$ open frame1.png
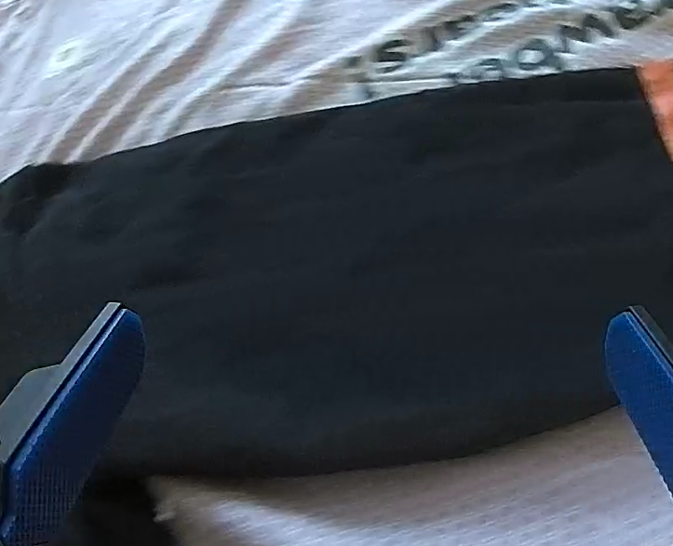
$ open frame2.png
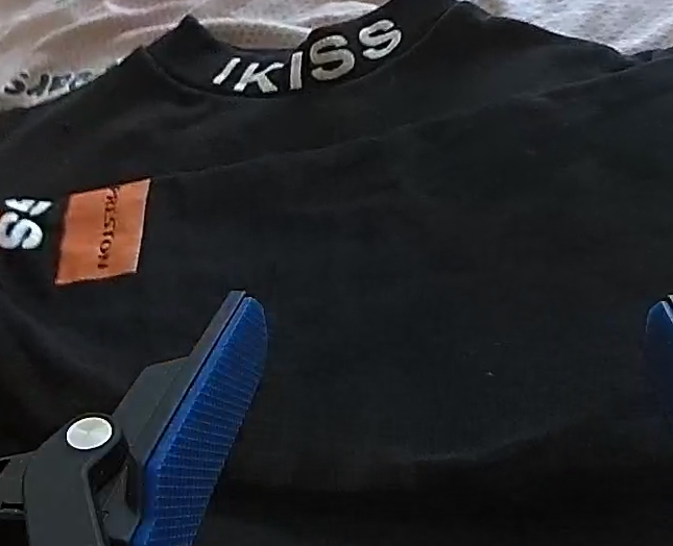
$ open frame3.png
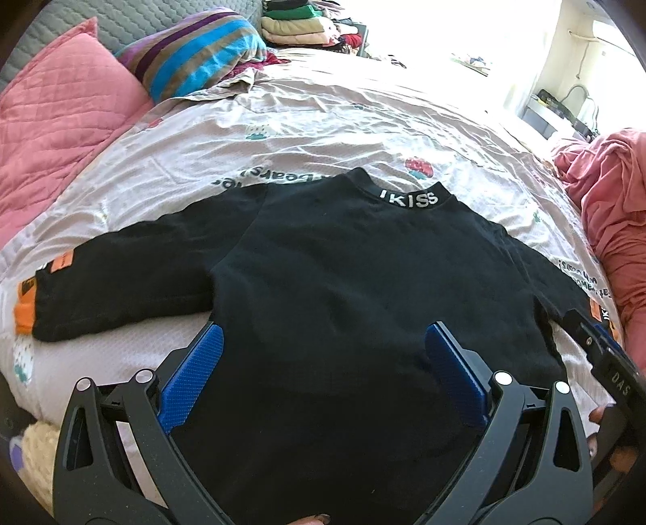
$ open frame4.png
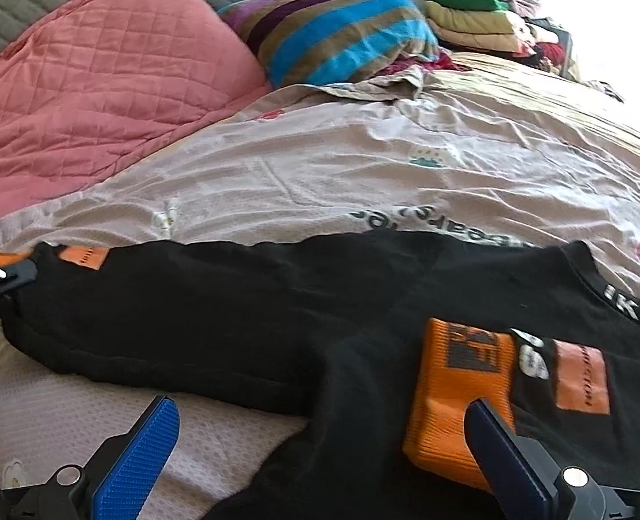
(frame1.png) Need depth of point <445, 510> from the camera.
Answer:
13.8 cm
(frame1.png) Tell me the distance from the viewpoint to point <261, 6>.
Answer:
28.0 cm
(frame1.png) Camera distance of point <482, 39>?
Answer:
22.2 cm
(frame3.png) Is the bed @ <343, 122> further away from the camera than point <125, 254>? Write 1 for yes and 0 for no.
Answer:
1
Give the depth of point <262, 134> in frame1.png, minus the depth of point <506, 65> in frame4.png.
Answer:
-91.0 cm
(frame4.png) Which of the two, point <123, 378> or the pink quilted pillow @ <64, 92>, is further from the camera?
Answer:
the pink quilted pillow @ <64, 92>
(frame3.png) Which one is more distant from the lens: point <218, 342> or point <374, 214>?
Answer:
point <374, 214>
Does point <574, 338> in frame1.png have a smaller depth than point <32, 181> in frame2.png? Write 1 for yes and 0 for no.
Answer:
1
